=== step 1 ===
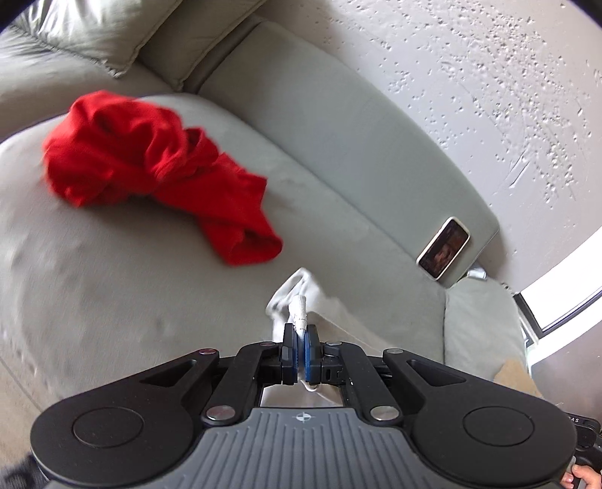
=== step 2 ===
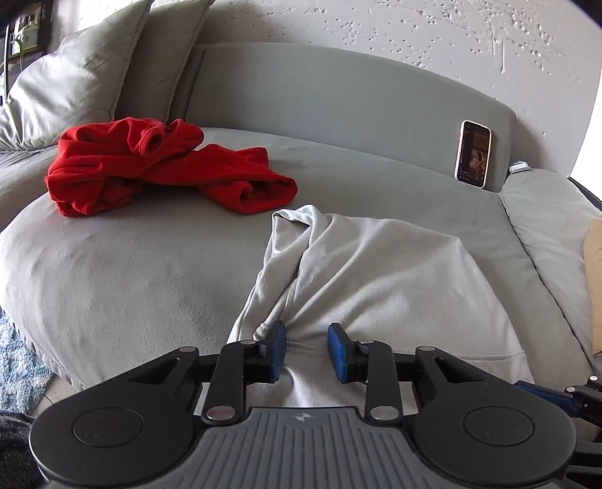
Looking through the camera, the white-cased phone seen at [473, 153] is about 515 mm away.
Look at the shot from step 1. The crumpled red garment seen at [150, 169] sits 209 mm from the camera.
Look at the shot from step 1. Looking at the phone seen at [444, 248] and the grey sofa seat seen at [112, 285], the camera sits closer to the grey sofa seat.
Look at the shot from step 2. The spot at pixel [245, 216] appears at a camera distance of 287 mm.
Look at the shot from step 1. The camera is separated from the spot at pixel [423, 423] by 54 mm.
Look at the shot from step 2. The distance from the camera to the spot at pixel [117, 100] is 489 mm.
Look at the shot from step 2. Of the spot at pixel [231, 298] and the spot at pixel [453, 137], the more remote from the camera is the spot at pixel [453, 137].
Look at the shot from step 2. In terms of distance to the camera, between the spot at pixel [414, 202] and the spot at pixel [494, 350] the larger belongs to the spot at pixel [414, 202].
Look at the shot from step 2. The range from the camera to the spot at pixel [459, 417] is 51 mm.
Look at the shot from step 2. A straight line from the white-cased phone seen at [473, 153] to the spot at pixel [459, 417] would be 646 mm long.
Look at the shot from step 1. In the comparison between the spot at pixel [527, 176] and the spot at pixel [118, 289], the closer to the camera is the spot at pixel [118, 289].
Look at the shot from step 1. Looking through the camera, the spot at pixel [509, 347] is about 502 mm away.
